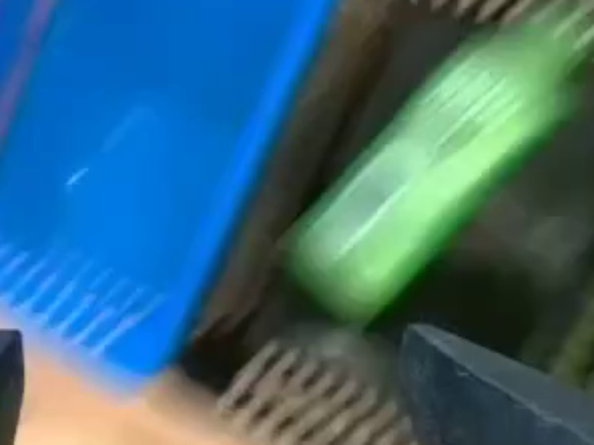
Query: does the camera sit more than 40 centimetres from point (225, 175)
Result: nope
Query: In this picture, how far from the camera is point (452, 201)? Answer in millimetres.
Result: 198 millimetres
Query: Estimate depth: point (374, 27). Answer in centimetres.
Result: 22.3 centimetres
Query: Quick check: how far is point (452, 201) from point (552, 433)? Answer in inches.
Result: 4.9 inches
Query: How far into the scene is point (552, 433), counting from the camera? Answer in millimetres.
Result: 78 millimetres
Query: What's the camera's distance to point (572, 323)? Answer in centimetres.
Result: 21.2 centimetres
